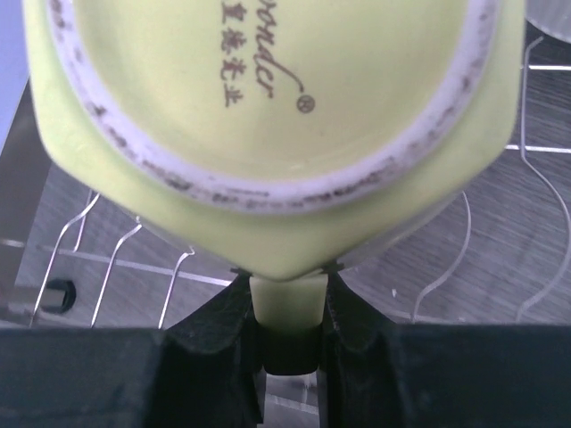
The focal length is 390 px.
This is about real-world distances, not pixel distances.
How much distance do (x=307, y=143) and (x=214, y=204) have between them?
0.059 ft

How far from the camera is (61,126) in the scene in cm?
6.7

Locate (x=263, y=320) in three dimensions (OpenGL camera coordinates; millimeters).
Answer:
(-5, -23, -85)

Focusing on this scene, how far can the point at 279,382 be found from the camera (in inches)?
8.30

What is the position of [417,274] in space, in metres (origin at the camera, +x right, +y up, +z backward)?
(0.072, -0.033, -0.207)

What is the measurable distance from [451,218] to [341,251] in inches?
6.40

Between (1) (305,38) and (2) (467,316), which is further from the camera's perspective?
(2) (467,316)

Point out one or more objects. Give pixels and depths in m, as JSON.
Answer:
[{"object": "yellow mug", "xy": [283, 134], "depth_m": 0.063}]

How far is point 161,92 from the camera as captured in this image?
6.4 centimetres

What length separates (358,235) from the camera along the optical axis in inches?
2.63

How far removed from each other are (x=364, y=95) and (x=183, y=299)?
206 mm

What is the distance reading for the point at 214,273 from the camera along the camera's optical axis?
0.782ft

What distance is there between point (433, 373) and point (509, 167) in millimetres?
212

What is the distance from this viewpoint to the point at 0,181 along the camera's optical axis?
210 mm

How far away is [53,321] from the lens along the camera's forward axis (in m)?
0.260

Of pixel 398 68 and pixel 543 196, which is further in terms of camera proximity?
pixel 543 196

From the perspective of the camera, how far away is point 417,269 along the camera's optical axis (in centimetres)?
20.8
